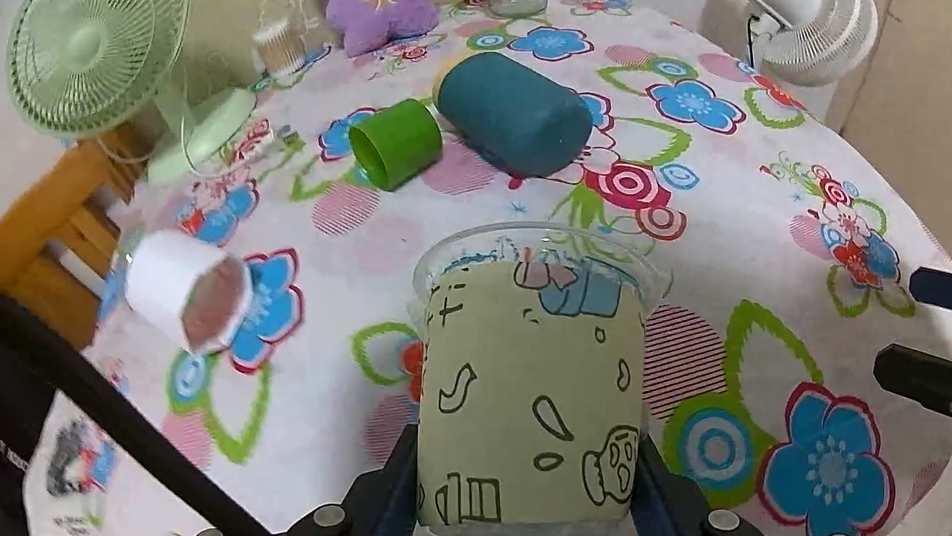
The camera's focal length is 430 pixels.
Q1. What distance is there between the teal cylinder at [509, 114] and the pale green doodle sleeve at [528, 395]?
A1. 197 millimeters

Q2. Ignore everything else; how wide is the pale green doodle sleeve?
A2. 54 millimeters

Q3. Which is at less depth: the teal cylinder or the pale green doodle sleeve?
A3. The pale green doodle sleeve

